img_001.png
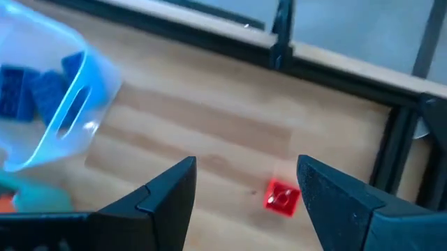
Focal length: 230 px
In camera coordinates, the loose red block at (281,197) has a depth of 9.9 in.
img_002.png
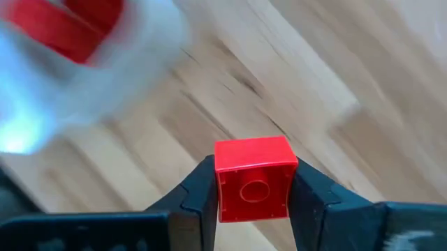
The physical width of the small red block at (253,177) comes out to 1.1 in.
